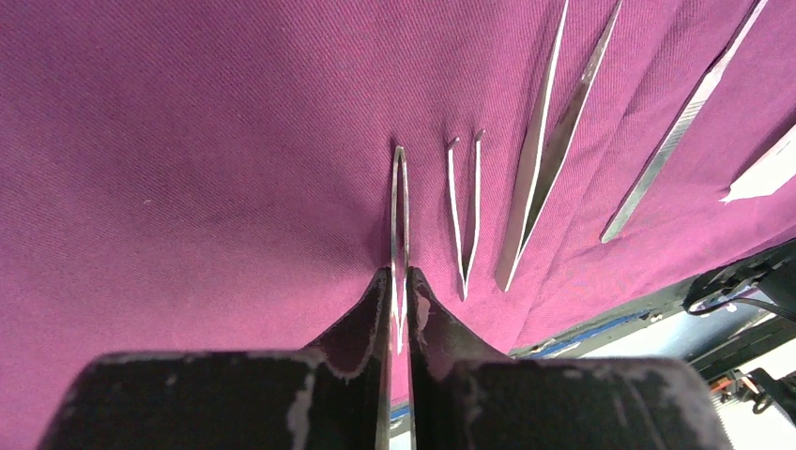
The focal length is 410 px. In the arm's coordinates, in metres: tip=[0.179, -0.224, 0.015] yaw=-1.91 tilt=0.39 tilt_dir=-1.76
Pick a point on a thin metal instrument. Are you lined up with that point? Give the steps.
Thin metal instrument: at (709, 82)
Where the gripper would land: (393, 265)
Error right in the image ≈ 0.121 m
Error up in the image ≈ 0.051 m
Image right, in the arm's axes = (cos(yaw), sin(yaw)) = (cos(-1.91), sin(-1.91)) = (-0.333, -0.943)
Image up, in the arm's axes = (-sin(yaw), cos(yaw)) = (0.943, -0.333)
Move = error right * image right + error up * image up = 0.121 * (-0.333, -0.943) + 0.051 * (0.943, -0.333) = (0.008, -0.131) m
Target = tip + move = (0.179, -0.224) + (0.008, -0.131) = (0.187, -0.355) m
Length of the move = sqrt(0.008^2 + (-0.131)^2) = 0.131 m
Lined up (within 0.02 m)? 0.131 >= 0.02, so no
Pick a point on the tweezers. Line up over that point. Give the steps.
Tweezers: at (540, 163)
Where the gripper would land: (393, 265)
Error right in the image ≈ 0.054 m
Error up in the image ≈ 0.034 m
Image right, in the arm's axes = (cos(yaw), sin(yaw)) = (cos(-1.91), sin(-1.91)) = (-0.333, -0.943)
Image up, in the arm's axes = (-sin(yaw), cos(yaw)) = (0.943, -0.333)
Move = error right * image right + error up * image up = 0.054 * (-0.333, -0.943) + 0.034 * (0.943, -0.333) = (0.014, -0.062) m
Target = tip + move = (0.179, -0.224) + (0.014, -0.062) = (0.193, -0.286) m
Length of the move = sqrt(0.014^2 + (-0.062)^2) = 0.064 m
Lined up before moving (within 0.02 m)? 0.064 >= 0.02, so no
